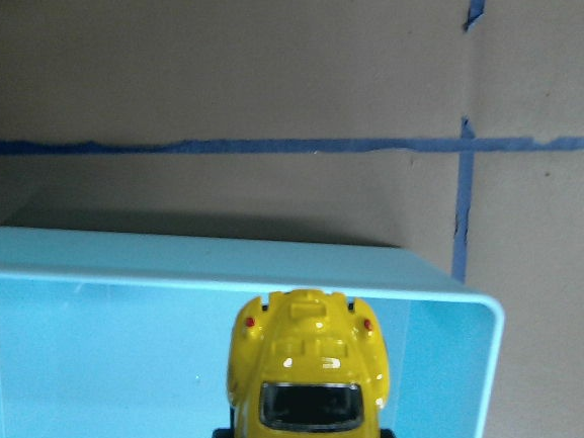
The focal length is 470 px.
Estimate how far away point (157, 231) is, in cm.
33.2
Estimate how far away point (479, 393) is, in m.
0.251
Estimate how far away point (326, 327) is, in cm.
13.2
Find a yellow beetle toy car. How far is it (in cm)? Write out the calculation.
Location: (308, 374)
Endpoints: (229, 367), (388, 367)
Apparent span = 388 - 229 = 159 px
Physical span ≈ 4.5 cm
Distance from the camera = focal length * physical span / apparent span = 470 * 4.5 / 159 = 13.3 cm
